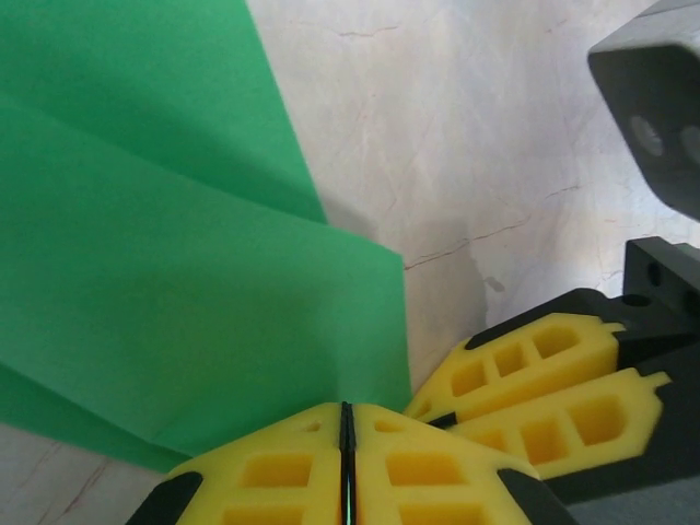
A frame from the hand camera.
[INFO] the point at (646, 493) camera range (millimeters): 69
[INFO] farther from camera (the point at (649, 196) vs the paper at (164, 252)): point at (649, 196)
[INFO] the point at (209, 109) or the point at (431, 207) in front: point at (209, 109)
